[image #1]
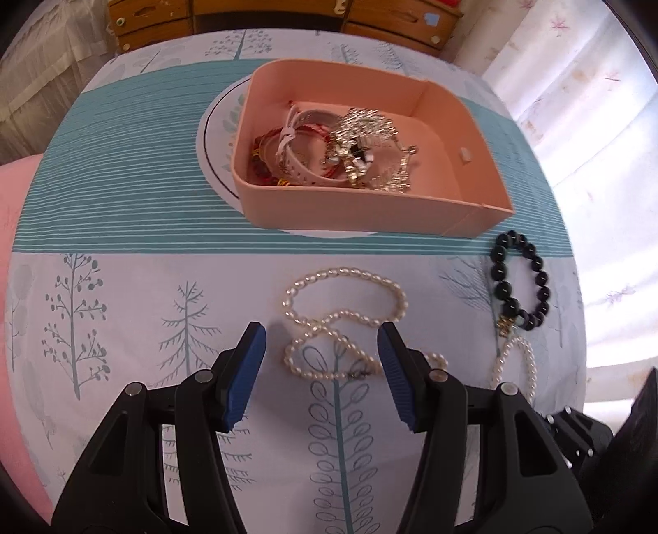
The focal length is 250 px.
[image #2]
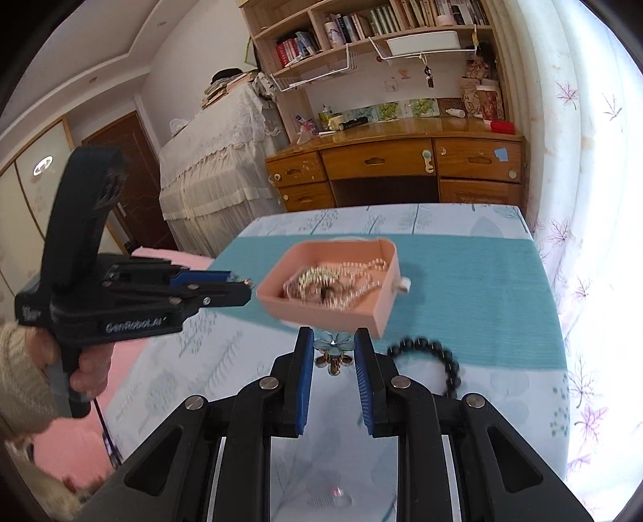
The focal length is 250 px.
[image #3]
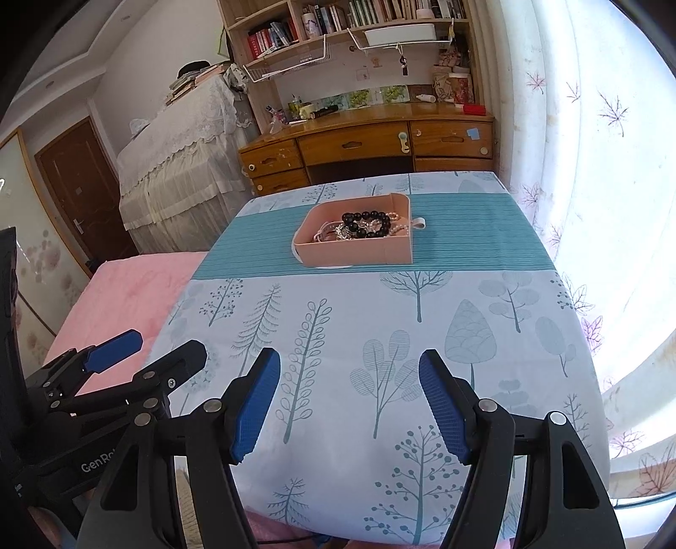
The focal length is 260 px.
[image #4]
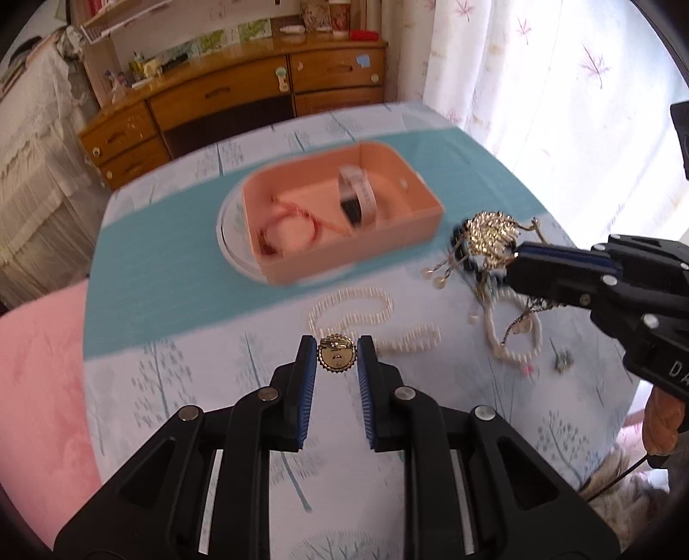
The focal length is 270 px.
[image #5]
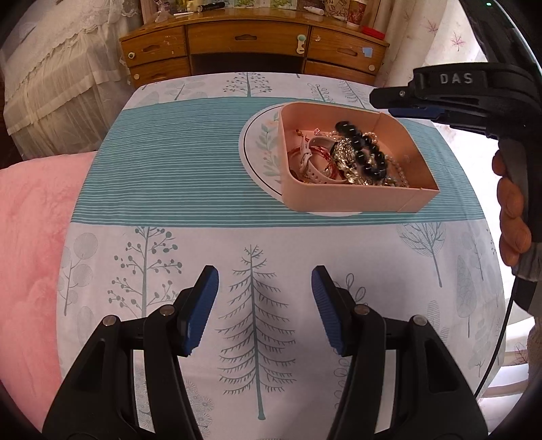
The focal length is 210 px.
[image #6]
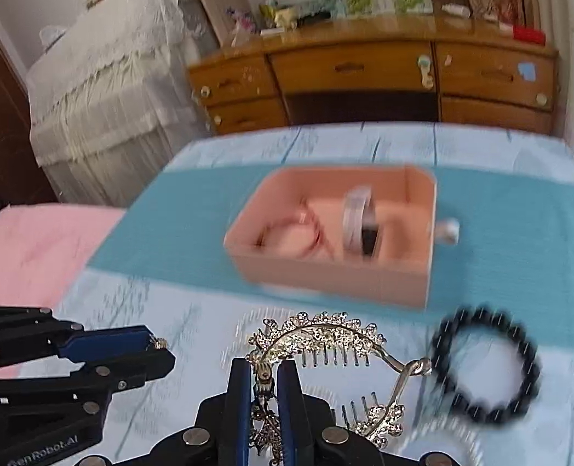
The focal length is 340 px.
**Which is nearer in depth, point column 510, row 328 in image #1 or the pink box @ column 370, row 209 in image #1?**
the pink box @ column 370, row 209 in image #1

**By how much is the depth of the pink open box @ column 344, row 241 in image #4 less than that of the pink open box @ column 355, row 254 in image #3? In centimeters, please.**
14.9 cm

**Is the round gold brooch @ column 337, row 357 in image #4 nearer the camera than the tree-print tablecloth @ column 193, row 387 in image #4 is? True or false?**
true

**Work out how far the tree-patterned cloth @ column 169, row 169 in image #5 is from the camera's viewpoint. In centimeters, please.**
22.3 cm

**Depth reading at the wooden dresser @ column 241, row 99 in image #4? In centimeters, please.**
71.5 cm

